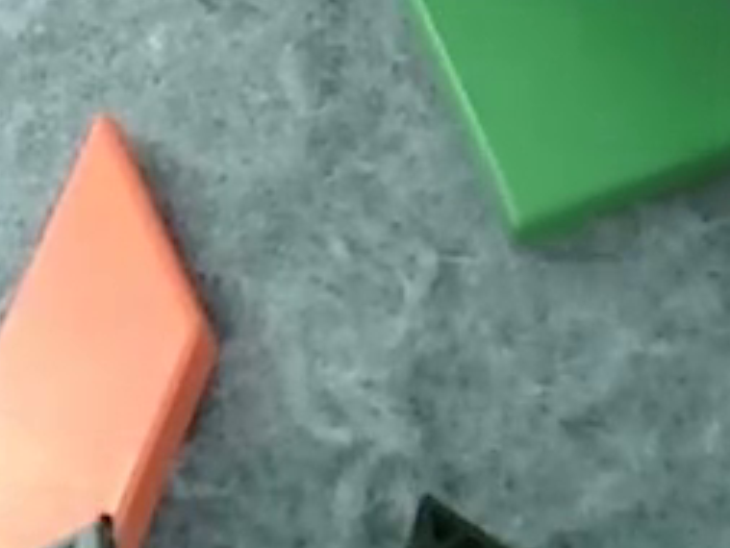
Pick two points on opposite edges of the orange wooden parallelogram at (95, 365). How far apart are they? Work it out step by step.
Real size ≈ 2.5 cm
Opposite edges: (0, 326), (200, 409)
Apparent size = √((200 - 0)² + (409 - 326)²) = 217 px
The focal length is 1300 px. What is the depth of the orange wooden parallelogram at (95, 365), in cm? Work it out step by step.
Depth = focal length × real size / apparent size = 1300 × 2.5 / 217 = 15.0 cm
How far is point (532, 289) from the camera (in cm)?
14.7
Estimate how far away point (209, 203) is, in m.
0.155
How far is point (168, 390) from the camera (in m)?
0.142
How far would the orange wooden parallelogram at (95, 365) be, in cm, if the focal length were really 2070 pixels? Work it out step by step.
Depth = focal length × real size / apparent size = 2070 × 2.5 / 217 = 23.8 cm
